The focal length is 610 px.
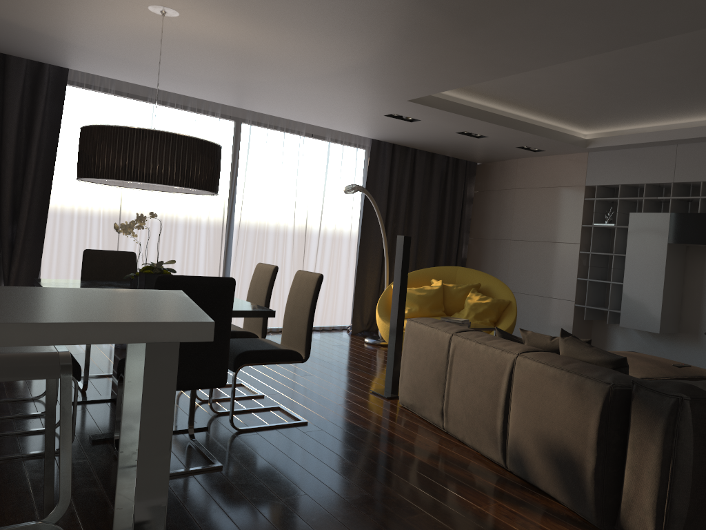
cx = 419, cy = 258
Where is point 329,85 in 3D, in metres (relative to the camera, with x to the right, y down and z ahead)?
(-0.77, -1.48, 5.19)

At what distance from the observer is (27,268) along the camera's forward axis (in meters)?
5.55

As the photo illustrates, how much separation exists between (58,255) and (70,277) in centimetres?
23

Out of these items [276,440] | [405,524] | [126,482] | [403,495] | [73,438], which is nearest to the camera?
[126,482]

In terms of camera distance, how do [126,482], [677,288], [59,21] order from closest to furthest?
1. [126,482]
2. [59,21]
3. [677,288]

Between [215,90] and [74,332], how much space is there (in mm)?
5093

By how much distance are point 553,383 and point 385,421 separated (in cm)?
150

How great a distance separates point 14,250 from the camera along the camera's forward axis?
541 cm

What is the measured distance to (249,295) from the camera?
4677 mm

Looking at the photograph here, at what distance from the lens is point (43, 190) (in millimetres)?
5573

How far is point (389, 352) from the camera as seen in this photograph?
4839 mm

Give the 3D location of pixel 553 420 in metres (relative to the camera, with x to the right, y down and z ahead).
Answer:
(0.65, 0.78, 2.94)

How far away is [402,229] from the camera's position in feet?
27.0

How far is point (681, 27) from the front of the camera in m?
3.30

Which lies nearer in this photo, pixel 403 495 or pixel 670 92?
pixel 403 495

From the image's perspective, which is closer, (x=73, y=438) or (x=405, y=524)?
(x=405, y=524)

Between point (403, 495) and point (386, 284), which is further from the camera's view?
point (386, 284)

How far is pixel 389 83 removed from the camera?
4.94 meters

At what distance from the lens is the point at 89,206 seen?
19.6 feet

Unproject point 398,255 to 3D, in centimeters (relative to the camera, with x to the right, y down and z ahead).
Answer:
(-17, -3, 482)

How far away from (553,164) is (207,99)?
4.18 metres

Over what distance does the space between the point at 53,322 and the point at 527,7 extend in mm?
2849

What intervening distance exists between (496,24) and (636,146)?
3.76 meters
